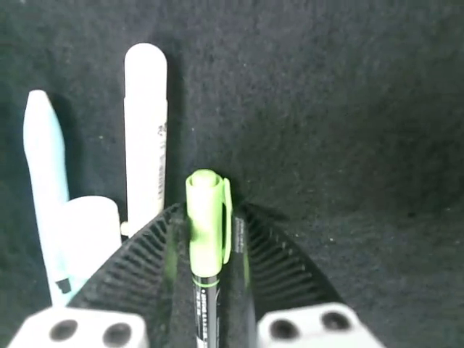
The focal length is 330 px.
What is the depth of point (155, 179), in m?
0.114
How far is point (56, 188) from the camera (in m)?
0.116
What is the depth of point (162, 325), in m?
0.087
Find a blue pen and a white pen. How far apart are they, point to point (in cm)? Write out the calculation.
Blue pen: pixel (43, 167), depth ≈ 11.1 cm
White pen: pixel (146, 123), depth ≈ 10.2 cm
Gap across the image ≈ 3.9 cm
Depth gap = 11.1 - 10.2 = 0.9 cm
Total distance = √(gap across the image² + depth gap²) = √(3.9² + 0.9²) = 4.0 cm
